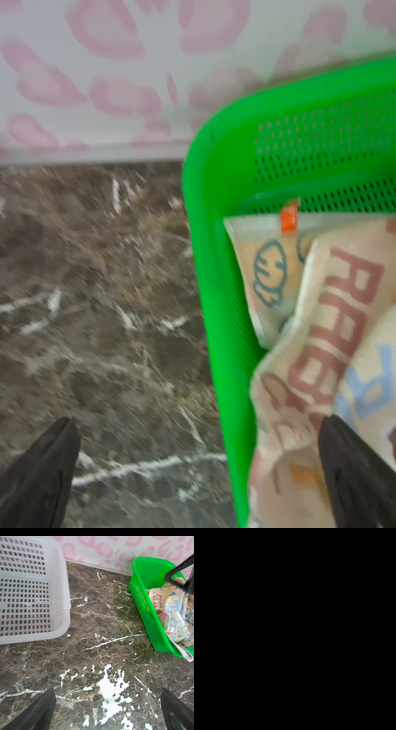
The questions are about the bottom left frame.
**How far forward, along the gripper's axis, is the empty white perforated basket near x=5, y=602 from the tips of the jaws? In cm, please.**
I'd say 23.7 centimeters.

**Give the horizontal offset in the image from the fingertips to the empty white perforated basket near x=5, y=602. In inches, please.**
About 10.5 inches to the left, I think.

